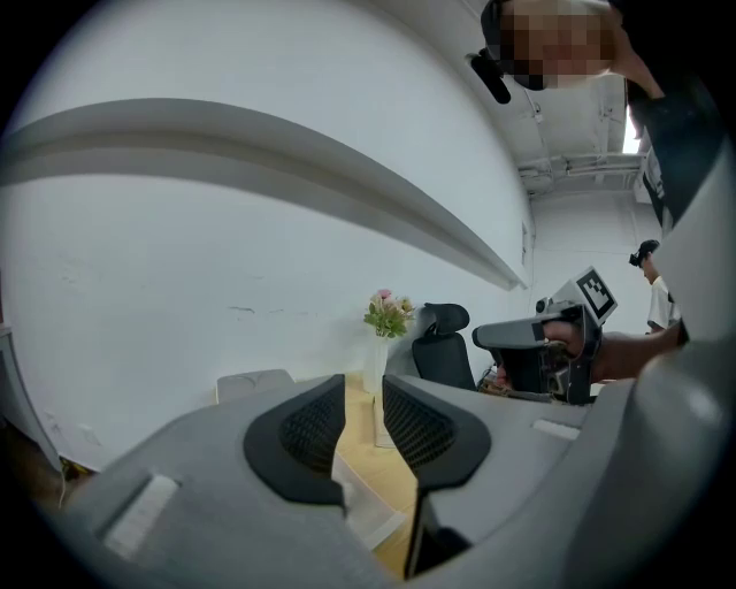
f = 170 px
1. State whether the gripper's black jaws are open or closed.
Open.
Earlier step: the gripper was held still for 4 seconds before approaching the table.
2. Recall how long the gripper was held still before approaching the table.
The gripper was held still for 4 seconds.
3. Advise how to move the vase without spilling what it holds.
Grip it gently and keep it upright.
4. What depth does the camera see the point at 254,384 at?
Looks like 37.6 centimetres.
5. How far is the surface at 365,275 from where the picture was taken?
The depth is 69.1 centimetres.
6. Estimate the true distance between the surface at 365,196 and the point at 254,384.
Best guess: 74.8 centimetres.
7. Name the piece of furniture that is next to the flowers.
A black office chair is next to the flowers.
